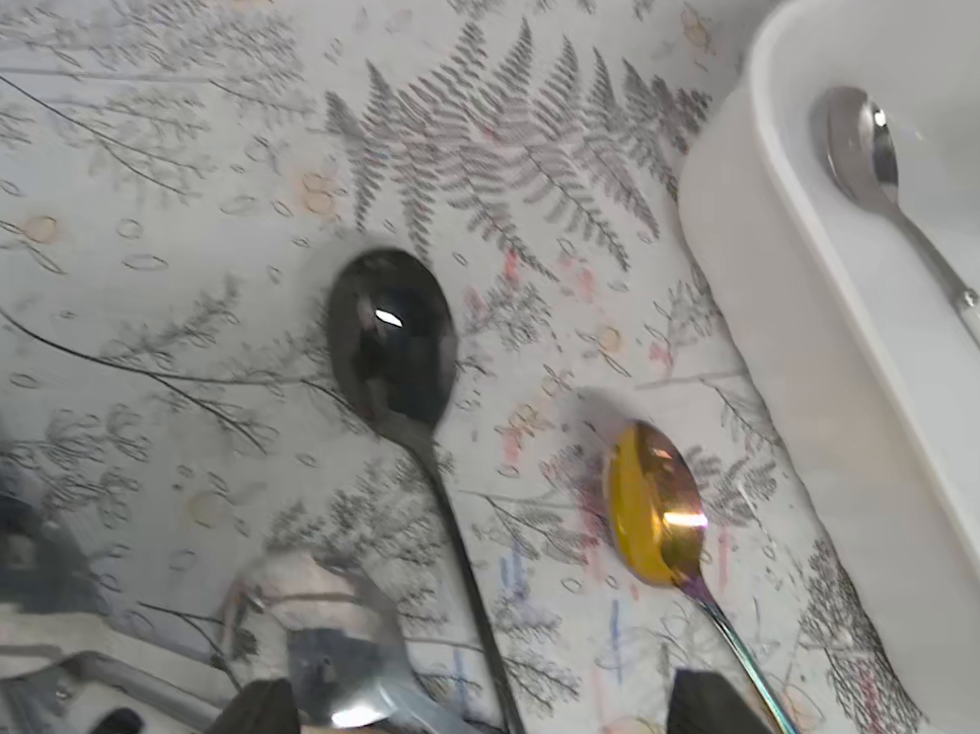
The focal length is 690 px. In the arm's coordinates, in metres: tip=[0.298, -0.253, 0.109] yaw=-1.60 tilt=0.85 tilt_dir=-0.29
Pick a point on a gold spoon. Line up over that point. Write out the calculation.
Gold spoon: pixel (660, 524)
Where the gripper would land: (371, 641)
Error right in the picture ≈ 0.081 m
Error up in the picture ≈ 0.029 m
Picture right, in the arm's axes = (cos(yaw), sin(yaw)) = (cos(-1.60), sin(-1.60)) = (-0.029, -1.000)
Picture up, in the arm's axes = (-sin(yaw), cos(yaw)) = (1.000, -0.029)
Move = error right * picture right + error up * picture up = 0.081 * (-0.029, -1.000) + 0.029 * (1.000, -0.029) = (0.027, -0.082) m
Goal = tip + move = (0.298, -0.253) + (0.027, -0.082) = (0.325, -0.335) m
Distance to move = sqrt(0.027^2 + (-0.082)^2) = 0.086 m
Already lined up (within 0.02 m)? 0.086 >= 0.02, so no
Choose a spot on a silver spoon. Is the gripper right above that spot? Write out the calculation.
Silver spoon: pixel (862, 166)
Where the gripper would land: (371, 641)
Error right in the picture ≈ 0.185 m
Error up in the picture ≈ 0.159 m
Picture right, in the arm's axes = (cos(yaw), sin(yaw)) = (cos(-1.60), sin(-1.60)) = (-0.029, -1.000)
Picture up, in the arm's axes = (-sin(yaw), cos(yaw)) = (1.000, -0.029)
Move = error right * picture right + error up * picture up = 0.185 * (-0.029, -1.000) + 0.159 * (1.000, -0.029) = (0.154, -0.190) m
Goal = tip + move = (0.298, -0.253) + (0.154, -0.190) = (0.452, -0.443) m
Distance to move = sqrt(0.154^2 + (-0.190)^2) = 0.245 m
Lined up (within 0.02 m)? 0.245 >= 0.02, so no
